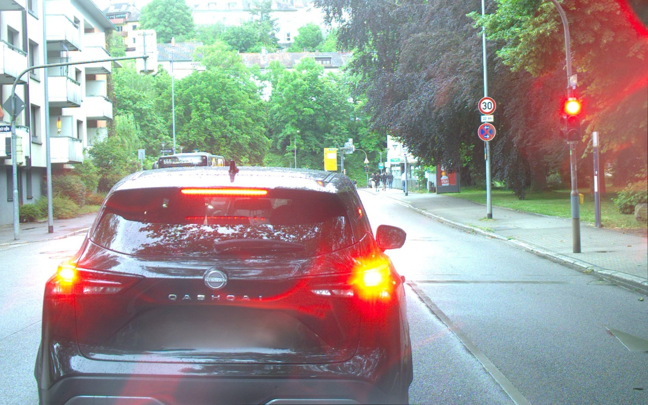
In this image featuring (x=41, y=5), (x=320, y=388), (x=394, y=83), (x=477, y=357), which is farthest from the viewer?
(x=394, y=83)

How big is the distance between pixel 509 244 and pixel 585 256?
499 centimetres

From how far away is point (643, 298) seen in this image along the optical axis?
15.8 m

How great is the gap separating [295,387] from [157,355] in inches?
24.8

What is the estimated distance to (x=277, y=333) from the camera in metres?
5.13

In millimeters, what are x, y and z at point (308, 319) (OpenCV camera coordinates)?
(-60, 556, 5333)

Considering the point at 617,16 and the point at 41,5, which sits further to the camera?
the point at 41,5

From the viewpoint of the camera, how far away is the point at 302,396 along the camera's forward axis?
509cm

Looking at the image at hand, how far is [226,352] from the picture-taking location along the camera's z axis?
5.09m

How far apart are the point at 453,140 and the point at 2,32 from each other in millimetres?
23334

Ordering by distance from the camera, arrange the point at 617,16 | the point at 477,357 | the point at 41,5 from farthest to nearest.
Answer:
the point at 41,5, the point at 617,16, the point at 477,357

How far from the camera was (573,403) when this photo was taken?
820cm

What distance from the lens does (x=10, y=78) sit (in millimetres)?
41868

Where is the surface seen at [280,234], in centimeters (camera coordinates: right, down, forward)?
(-19, 16, 521)

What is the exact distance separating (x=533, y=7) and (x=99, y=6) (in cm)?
3908

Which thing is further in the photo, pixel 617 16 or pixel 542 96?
pixel 542 96

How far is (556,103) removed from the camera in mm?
52318

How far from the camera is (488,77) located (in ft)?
151

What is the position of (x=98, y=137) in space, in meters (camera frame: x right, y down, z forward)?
(-13.07, -3.51, 67.66)

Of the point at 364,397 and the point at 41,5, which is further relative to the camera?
the point at 41,5

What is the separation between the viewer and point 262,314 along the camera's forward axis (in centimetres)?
517

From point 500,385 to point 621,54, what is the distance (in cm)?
2780

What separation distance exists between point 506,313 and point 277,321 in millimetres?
9204
